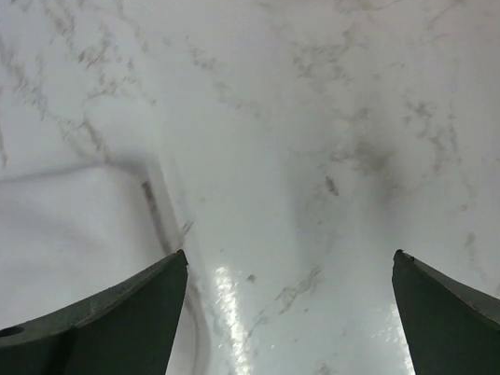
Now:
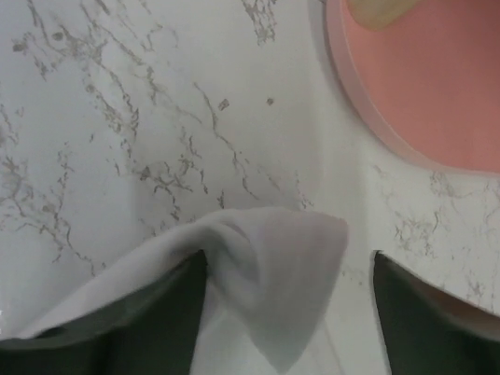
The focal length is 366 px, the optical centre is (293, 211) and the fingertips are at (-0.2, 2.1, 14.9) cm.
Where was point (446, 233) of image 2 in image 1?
[364, 52]
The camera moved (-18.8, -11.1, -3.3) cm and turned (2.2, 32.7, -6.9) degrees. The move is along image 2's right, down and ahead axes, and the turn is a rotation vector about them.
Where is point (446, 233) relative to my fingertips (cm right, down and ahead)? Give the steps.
Same point in image 1: (364, 52)
Lens distortion: small
Corrected for the turn = (364, 52) rotated by (-2.2, -32.7, 6.9) degrees = (168, 59)
Disparity in x = 168 - 446 = -278 px
Pixels from centre = 168 - 293 = -125 px
Depth = (focal length * move right - pixels from centre * move ahead) / disparity = (366 * (-18.8) - (-125) * (-3.3)) / (-278) = (-6880.8 - 412.5) / (-278) = -7293.3 / (-278) = 26.2 cm
Right of the camera = (x - centre x) * depth / focal length = (446 - 293) * 26.2 / 366 = 11.0 cm
Down from the camera = (y - centre y) * depth / focal length = (233 - 211) * 26.2 / 366 = 1.6 cm
From the fingertips = (right, down, depth) - fingertips = (11.0, 1.6, 26.2) - (-0.2, 2.1, 14.9) = (11.2, -0.5, 11.3) cm
Between the fingers? no
